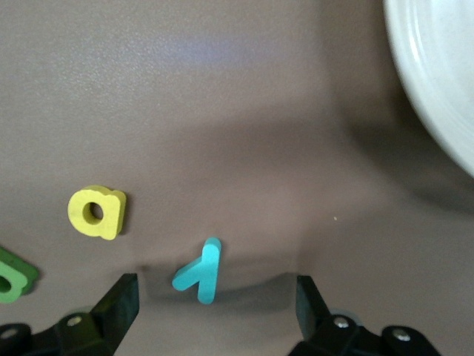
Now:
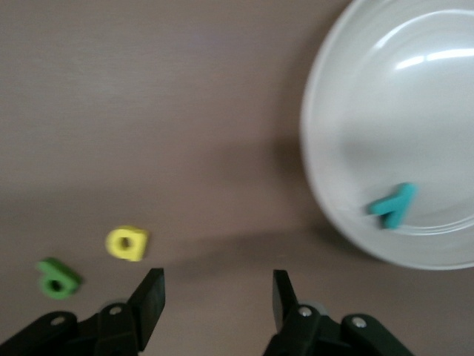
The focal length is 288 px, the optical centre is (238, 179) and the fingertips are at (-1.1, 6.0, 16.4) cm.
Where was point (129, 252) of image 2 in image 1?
[100, 226]
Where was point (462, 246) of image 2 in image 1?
out of view
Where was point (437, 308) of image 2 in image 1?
out of view
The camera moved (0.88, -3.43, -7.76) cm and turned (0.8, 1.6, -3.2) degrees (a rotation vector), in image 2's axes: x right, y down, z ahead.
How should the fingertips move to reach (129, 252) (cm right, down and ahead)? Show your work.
Match in image 1: (100, 226)
Lens distortion: small
With the camera's turn undone = (100, 226) rotated by (-0.8, -1.6, 3.2) degrees = (87, 223)
Parallax in x = 87 - 129 = -42 px
Pixels from centre = 87 - 238 = -151 px
Depth = (focal length * move right - pixels from centre * move ahead) / parallax = (288 * 0.88 - (-151) * (-7.76)) / (-42) = (253.44 - 1171.76) / (-42) = -918.32 / (-42) = 21.9 cm
Right of the camera = (x - centre x) * depth / focal length = (129 - 238) * 21.9 / 288 = -8.3 cm
Down from the camera = (y - centre y) * depth / focal length = (252 - 179) * 21.9 / 288 = 5.6 cm
From the fingertips = (right, down, depth) - fingertips = (-8.3, 5.6, 21.9) - (-1.1, 6.0, 16.4) = (-7.2, -0.4, 5.5) cm
Would the fingertips close on that exact spot? no
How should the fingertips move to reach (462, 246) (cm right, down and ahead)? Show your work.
Match in image 1: out of view, so can't triangulate
Depth by eye: about 20.3 cm
Right of the camera: about 16.0 cm
Down from the camera: about 4.8 cm
From the fingertips = (right, down, depth) - fingertips = (16.0, 4.8, 20.3) - (-1.1, 6.0, 16.4) = (17.1, -1.2, 3.9) cm
Would the fingertips close on that exact spot? no
